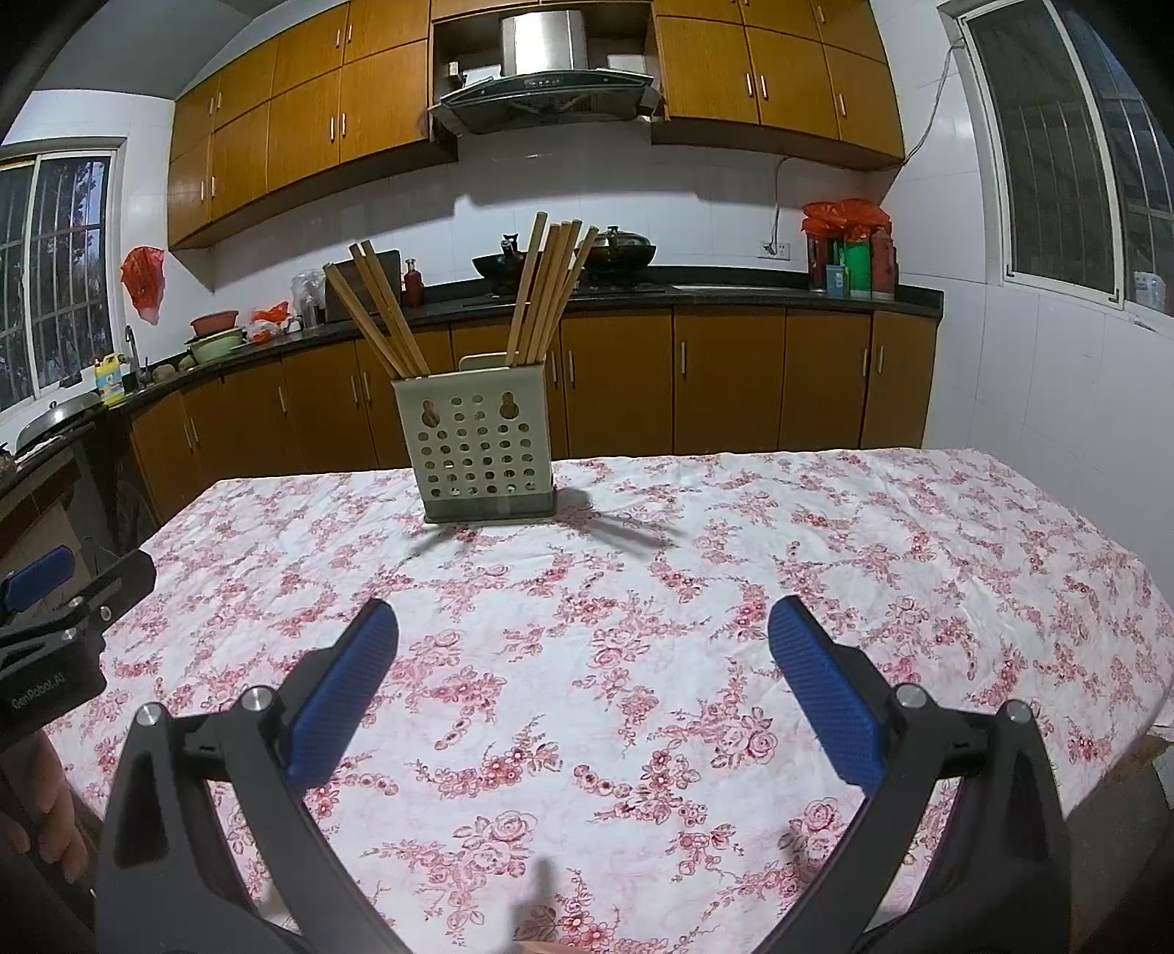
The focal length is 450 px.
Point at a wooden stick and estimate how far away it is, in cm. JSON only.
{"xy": [422, 365], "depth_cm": 35.6}
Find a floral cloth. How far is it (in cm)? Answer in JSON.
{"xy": [585, 756], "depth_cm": 20.1}
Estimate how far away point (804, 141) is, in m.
1.365
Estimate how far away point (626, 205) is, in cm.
177.2
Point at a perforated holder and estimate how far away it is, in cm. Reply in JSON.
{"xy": [475, 425], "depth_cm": 38.5}
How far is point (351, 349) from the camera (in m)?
1.489
